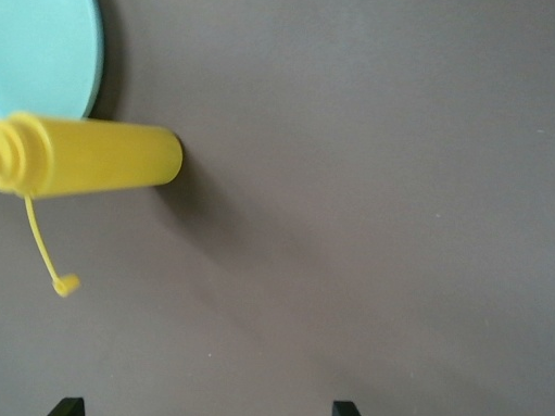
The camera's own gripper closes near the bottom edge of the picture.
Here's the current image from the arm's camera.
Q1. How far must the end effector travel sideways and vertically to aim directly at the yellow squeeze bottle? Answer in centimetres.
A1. left 9.8, then up 10.5

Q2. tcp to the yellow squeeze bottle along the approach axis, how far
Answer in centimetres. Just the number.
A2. 6.9

